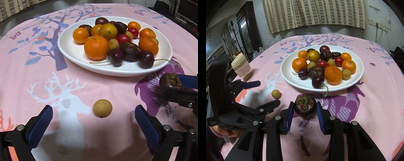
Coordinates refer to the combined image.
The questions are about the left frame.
Operator: How far off is the dark round fruit seen at (170,82) from whoever took this picture? Report lengths in cm. Just the number.
Robot: 10.6
Operator: Tell me: the point at (78,152) or the pink tablecloth seen at (15,74), which is nearer the camera?
Robot: point at (78,152)
Operator: How much distance separates the camera from the white plate seen at (76,51)? Report lengths in cm. Just the number.
Robot: 20.5
